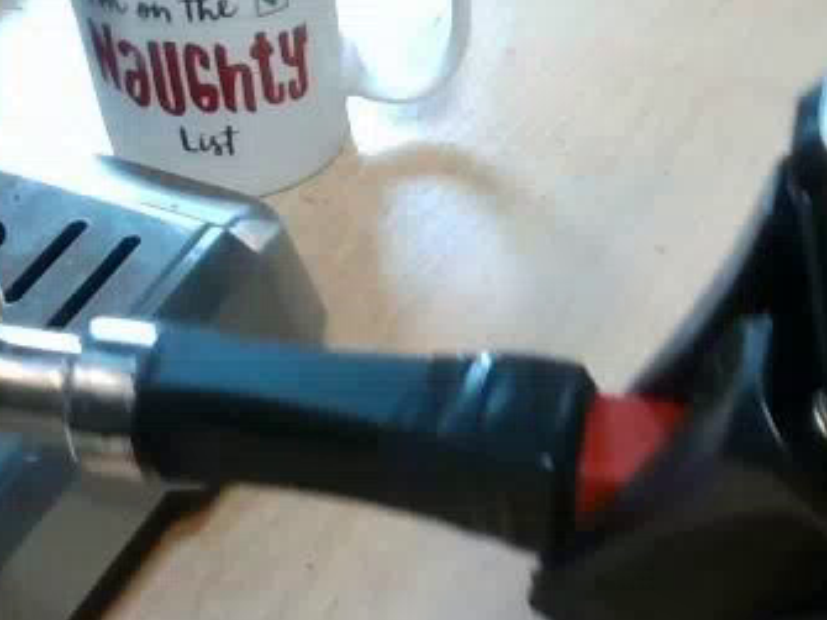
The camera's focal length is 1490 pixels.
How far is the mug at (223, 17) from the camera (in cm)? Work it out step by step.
Actual size ≈ 12.0 cm
Edges: (80, 17), (470, 17)
Apparent size = 470 - 80 = 390 px
Distance = focal length * actual size / apparent size = 1490 * 12.0 / 390 = 45.8 cm
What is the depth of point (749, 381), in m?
0.193
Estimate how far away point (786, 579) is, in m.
0.215
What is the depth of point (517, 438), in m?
0.227
